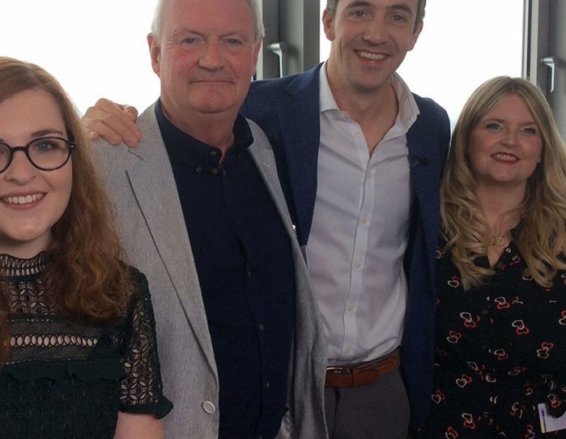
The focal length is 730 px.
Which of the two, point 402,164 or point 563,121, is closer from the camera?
point 402,164

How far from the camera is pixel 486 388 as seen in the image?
2.17 metres

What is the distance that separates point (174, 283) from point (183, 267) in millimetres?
41

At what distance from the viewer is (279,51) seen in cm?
293

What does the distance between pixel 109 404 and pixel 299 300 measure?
0.69m

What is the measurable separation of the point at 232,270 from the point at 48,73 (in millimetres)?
666

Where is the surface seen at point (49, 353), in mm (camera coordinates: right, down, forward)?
(-418, 240, 1302)

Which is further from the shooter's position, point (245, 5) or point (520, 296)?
point (520, 296)

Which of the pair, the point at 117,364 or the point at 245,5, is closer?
the point at 117,364

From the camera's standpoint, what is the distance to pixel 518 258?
7.13 feet

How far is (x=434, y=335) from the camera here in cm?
221

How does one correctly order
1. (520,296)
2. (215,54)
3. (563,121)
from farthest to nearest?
(563,121) → (520,296) → (215,54)

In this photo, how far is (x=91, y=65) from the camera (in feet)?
8.28

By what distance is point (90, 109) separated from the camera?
180 cm

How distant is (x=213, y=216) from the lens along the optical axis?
1.78m

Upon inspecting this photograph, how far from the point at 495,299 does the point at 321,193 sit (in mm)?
577

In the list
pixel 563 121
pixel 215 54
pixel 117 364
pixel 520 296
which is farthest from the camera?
pixel 563 121

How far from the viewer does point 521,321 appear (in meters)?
2.13

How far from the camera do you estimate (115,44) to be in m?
2.58

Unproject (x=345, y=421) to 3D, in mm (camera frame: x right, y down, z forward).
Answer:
(179, 586, 2182)

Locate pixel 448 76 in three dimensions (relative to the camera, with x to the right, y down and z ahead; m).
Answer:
(0.76, -0.66, 3.41)

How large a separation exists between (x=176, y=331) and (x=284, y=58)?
163 centimetres

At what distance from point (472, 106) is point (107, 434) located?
5.00ft
